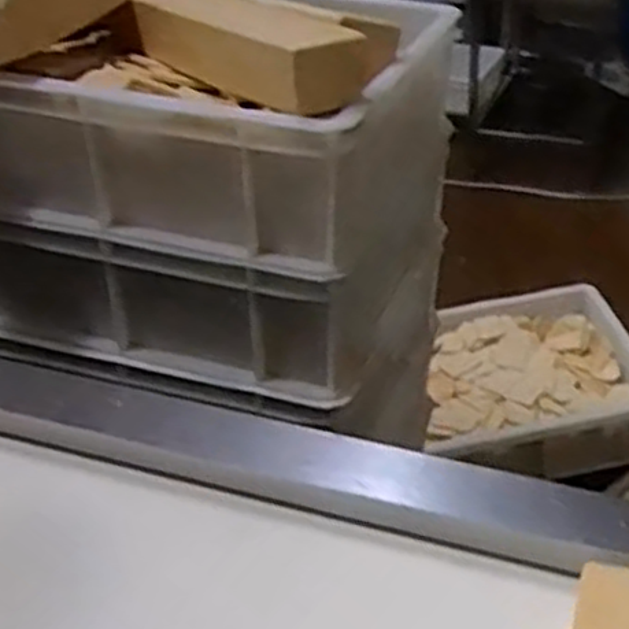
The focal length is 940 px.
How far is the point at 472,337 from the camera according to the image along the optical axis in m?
1.893

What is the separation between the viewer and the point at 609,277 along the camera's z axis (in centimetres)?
275.5

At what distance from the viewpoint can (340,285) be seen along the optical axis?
33.32 inches

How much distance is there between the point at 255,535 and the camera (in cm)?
70.7

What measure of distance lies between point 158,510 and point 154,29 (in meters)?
0.468

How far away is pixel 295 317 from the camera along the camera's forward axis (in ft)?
2.884

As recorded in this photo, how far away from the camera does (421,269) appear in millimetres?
1135

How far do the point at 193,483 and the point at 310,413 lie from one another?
20.8 centimetres

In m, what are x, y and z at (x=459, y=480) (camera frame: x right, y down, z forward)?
(0.110, 0.124, 0.704)

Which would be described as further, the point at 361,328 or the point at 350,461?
the point at 361,328

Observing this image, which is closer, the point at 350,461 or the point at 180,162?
the point at 350,461

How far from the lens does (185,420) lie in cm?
78.3

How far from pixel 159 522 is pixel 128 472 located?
0.150ft

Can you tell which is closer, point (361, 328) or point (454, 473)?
point (454, 473)

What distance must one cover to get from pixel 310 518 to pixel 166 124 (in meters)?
0.355

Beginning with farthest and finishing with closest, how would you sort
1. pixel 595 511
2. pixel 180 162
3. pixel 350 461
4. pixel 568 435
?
pixel 568 435 → pixel 180 162 → pixel 350 461 → pixel 595 511

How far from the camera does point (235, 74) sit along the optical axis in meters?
0.870

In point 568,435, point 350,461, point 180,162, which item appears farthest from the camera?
point 568,435

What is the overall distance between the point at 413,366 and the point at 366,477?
45.9 cm

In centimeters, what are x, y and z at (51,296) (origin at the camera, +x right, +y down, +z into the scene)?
(-26.2, -1.9, 99.0)

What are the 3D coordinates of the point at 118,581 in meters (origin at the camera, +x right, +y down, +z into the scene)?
(-0.141, 0.195, 0.720)

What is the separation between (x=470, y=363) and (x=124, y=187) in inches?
43.00

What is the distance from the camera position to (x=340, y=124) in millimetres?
779
